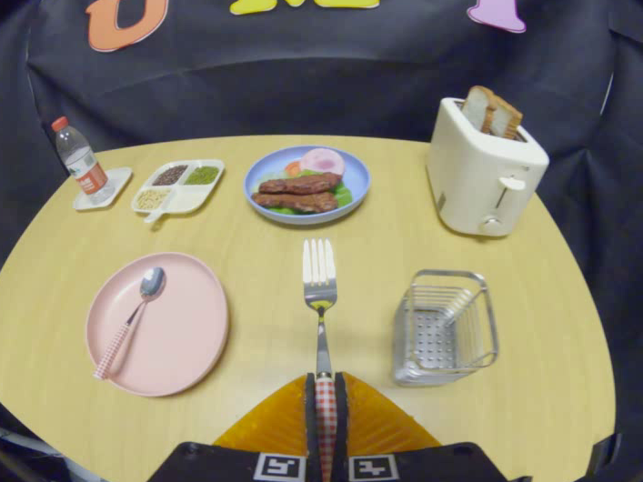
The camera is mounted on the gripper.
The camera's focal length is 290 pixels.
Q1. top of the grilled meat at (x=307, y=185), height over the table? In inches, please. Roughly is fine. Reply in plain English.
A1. It reaches 2 inches.

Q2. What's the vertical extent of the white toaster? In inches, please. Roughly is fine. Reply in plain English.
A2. I'd say 7 inches.

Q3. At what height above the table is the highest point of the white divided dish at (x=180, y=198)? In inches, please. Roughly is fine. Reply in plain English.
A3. It reaches 1 inch.

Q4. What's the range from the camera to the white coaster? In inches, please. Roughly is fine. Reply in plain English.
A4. The depth is 20 inches.

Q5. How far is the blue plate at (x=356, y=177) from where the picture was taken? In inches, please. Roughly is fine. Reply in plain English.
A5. 19 inches.

